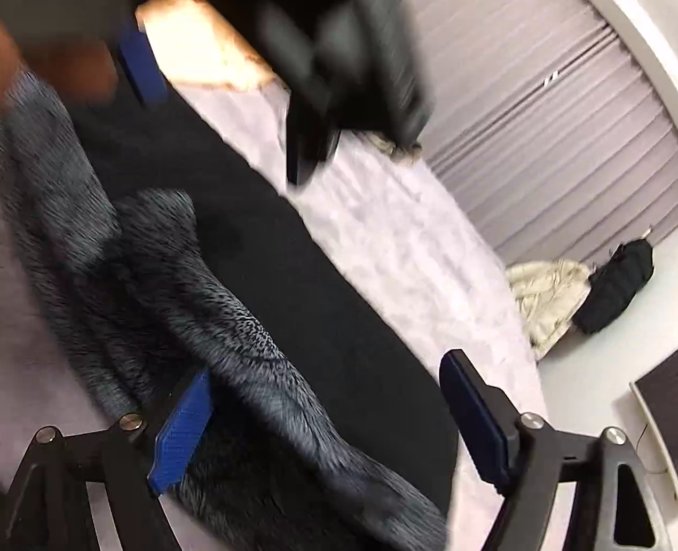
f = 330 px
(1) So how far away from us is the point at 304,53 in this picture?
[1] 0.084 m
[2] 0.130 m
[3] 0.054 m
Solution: 1
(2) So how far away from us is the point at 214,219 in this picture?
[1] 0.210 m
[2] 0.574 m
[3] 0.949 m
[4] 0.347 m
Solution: 1
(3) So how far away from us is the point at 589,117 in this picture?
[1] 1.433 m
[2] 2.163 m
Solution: 1
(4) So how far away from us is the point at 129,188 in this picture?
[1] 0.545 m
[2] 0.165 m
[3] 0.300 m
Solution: 2
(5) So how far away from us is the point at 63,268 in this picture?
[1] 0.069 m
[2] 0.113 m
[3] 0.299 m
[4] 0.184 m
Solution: 2
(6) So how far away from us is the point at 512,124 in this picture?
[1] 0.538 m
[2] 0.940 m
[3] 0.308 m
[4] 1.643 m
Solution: 4
